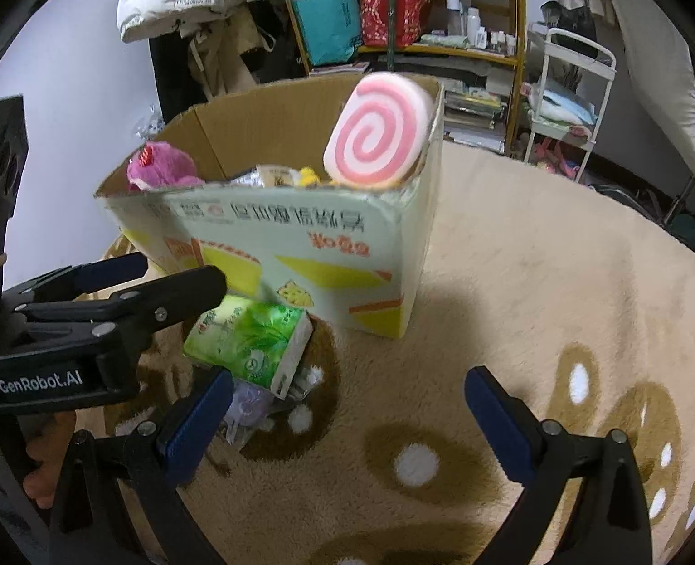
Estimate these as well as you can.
further back: pixel x=481, y=270 or pixel x=306, y=283 ... pixel x=481, y=270
pixel x=337, y=137 camera range ... 0.156 m
viewer distance to pixel x=320, y=400 ... 0.164 m
